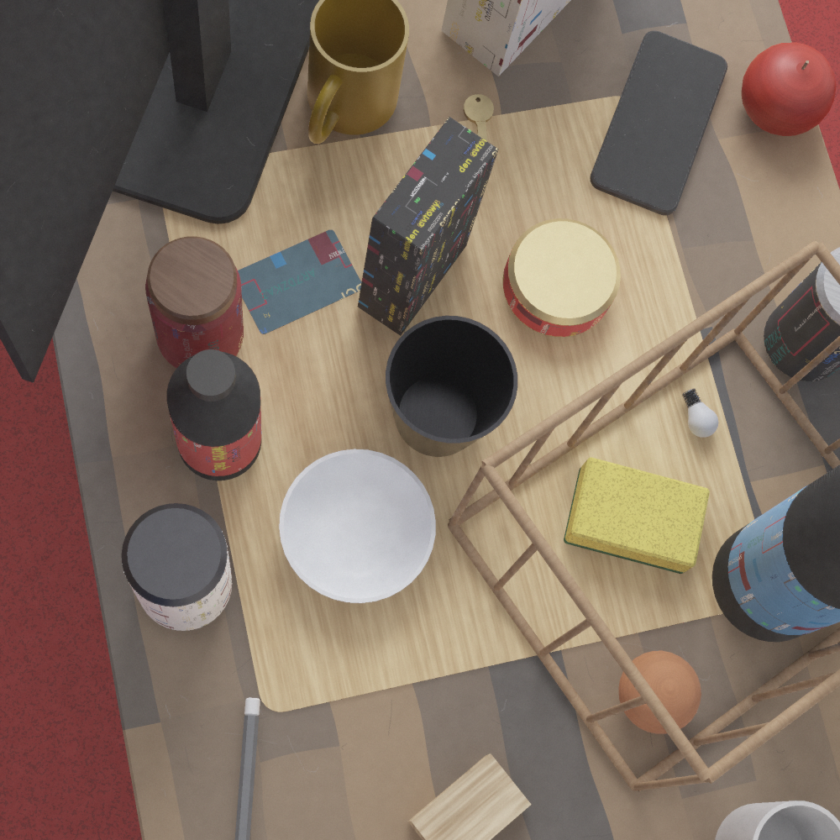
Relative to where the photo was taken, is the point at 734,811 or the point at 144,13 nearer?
the point at 144,13

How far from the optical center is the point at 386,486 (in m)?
1.064

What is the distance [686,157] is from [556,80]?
0.397ft

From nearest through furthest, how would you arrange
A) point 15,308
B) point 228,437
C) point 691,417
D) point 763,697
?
point 15,308, point 228,437, point 763,697, point 691,417

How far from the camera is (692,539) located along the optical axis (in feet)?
3.455

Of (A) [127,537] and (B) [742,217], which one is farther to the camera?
(B) [742,217]

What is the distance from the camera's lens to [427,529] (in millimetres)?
1045

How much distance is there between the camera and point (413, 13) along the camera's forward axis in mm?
1183

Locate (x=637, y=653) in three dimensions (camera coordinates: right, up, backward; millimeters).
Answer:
(156, -167, -1062)

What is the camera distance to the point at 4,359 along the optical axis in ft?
6.447

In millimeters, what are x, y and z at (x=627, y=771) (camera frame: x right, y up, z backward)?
(144, -244, -1028)

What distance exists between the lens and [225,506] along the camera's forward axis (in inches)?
41.73

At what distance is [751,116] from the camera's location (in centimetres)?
116.0

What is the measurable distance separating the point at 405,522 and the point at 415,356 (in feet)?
0.392

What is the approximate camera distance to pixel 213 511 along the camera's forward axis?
1059 mm

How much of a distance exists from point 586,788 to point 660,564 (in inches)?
6.56

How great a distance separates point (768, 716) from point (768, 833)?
81mm
